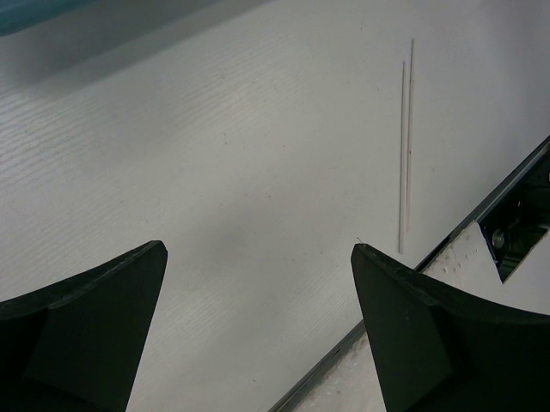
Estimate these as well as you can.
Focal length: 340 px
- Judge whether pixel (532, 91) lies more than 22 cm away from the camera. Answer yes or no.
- yes
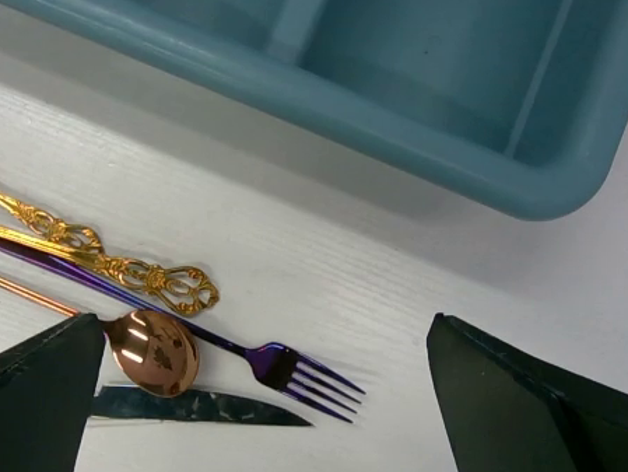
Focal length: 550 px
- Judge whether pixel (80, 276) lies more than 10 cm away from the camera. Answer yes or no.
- yes
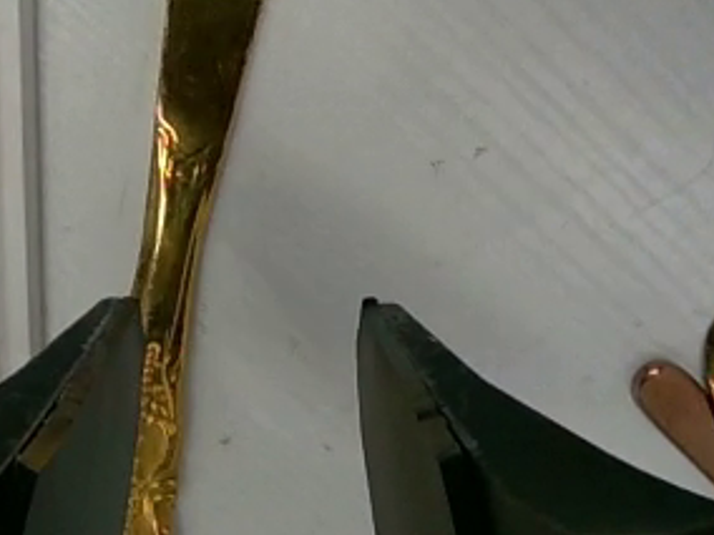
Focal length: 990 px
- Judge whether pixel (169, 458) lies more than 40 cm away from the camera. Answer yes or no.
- no
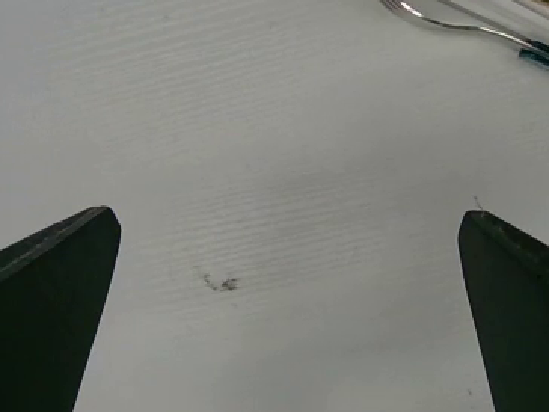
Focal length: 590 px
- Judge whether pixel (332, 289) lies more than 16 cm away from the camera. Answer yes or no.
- yes
